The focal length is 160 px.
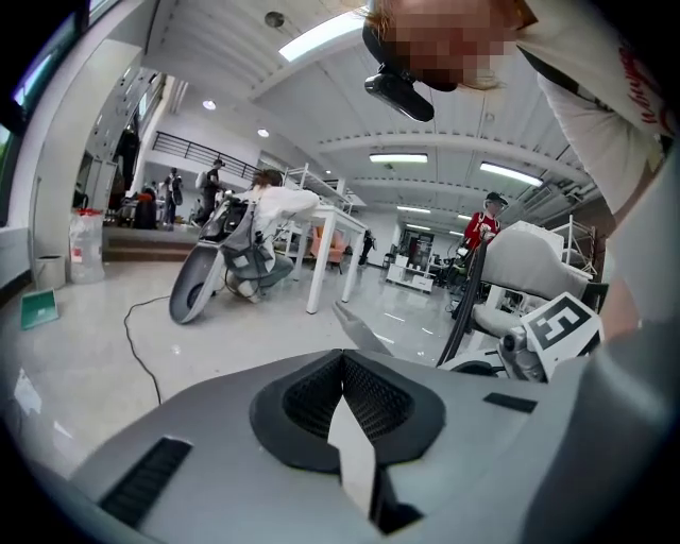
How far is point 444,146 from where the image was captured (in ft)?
6.912

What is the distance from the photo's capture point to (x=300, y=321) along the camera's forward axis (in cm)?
100.3

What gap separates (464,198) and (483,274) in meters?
5.088

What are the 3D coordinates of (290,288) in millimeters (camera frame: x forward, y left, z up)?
(1622, 534, -198)

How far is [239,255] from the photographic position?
0.876 metres

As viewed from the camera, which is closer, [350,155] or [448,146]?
[448,146]

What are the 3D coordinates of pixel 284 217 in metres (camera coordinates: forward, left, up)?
(1.032, 0.393, 0.362)

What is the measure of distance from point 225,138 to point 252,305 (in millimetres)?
8263

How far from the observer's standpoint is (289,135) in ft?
9.369

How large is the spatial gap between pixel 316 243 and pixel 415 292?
7.419 ft

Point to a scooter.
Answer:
[213,271]

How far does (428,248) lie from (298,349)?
18.326ft

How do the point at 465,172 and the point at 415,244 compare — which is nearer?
the point at 465,172

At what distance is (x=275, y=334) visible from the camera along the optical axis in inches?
31.45

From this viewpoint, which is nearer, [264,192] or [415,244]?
[264,192]

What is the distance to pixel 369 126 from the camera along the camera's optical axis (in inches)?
95.85

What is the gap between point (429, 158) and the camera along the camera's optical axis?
9.467 ft

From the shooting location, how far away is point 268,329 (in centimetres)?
81.5
